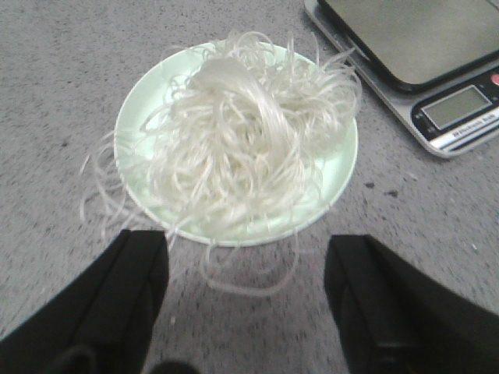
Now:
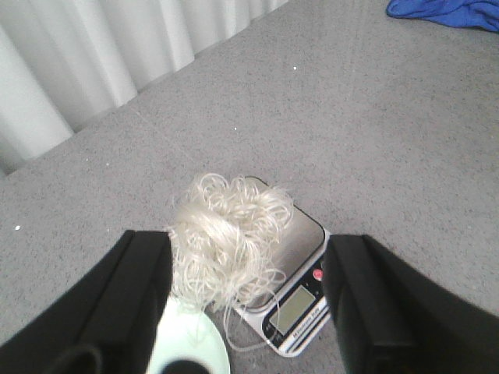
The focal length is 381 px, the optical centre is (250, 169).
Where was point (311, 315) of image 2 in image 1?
[482, 120]
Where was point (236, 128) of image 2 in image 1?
out of view
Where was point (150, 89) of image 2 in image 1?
out of view
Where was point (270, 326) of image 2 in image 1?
[421, 116]
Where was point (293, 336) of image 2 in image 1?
[453, 134]
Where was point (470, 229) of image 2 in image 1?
out of view
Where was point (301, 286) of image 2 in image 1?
[472, 86]
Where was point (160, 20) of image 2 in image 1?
out of view
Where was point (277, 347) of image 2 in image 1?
[428, 141]
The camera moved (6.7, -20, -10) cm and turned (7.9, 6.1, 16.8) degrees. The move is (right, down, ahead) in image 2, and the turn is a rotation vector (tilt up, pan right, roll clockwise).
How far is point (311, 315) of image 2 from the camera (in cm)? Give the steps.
Match in image 1: (482, 120)
Lens distortion: small
Without the rotation = (482, 120) rotated by (-7.9, -6.1, -16.8) degrees = (412, 119)
Disparity in y = 119 - 315 = -196 px
Pixels from centre = 119 - 169 = -50 px
Depth = (focal length * move down - pixels from centre * move ahead) / disparity = (381 * (-20) - (-50) * (-10)) / (-196) = (-7620 - 500) / (-196) = -8120 / (-196) = 41.4 cm
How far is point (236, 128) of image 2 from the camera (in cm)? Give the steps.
Match in image 1: out of view, so can't triangulate
Estimated depth: about 62.5 cm
